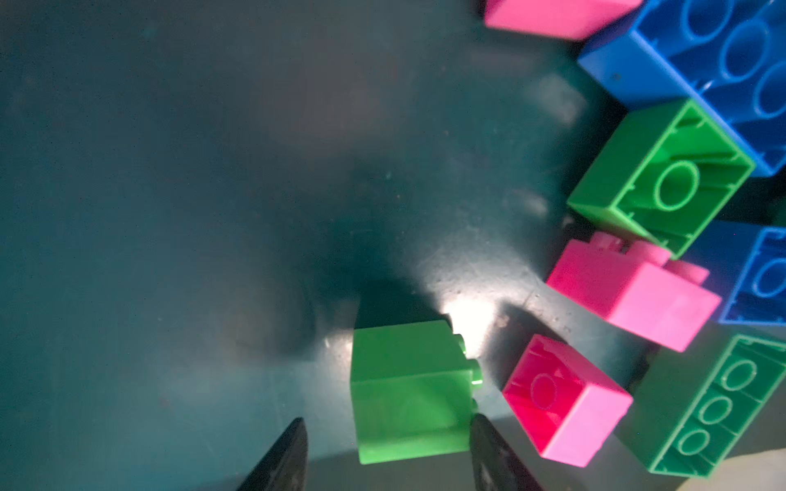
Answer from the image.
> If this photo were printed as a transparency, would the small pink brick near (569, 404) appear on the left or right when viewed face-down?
left
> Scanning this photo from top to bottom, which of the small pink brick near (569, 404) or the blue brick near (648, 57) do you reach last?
the small pink brick
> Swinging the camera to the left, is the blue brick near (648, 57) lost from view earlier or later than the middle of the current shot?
earlier
